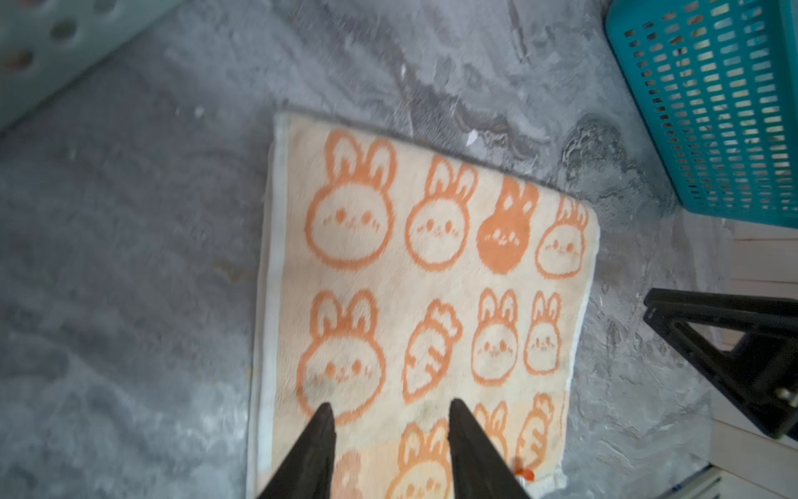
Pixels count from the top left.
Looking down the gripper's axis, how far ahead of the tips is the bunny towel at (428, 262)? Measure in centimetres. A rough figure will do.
9 centimetres
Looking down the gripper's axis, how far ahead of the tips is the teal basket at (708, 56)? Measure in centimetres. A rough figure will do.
21 centimetres
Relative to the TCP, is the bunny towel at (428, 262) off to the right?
yes
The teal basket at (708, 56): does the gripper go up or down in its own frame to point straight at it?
up
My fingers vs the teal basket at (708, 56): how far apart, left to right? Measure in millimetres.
right by 262 millimetres
